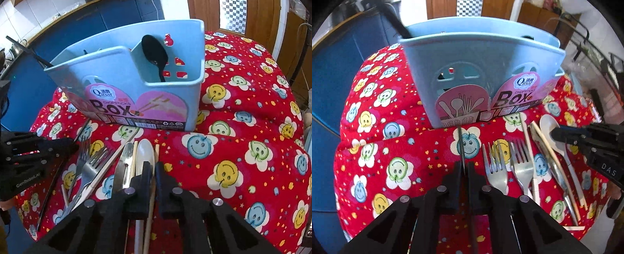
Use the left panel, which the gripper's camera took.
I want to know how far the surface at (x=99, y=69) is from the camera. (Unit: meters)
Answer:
roughly 0.094 m
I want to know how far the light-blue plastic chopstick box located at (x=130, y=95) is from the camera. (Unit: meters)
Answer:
roughly 0.116 m
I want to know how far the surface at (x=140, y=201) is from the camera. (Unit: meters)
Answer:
roughly 0.069 m
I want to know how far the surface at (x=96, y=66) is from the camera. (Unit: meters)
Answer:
roughly 0.091 m
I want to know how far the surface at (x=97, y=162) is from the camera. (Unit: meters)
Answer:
roughly 0.143 m
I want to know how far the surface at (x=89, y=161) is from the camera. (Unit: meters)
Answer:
roughly 0.145 m
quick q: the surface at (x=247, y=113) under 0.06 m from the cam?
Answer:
no
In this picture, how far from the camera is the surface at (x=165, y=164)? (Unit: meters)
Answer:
roughly 0.132 m
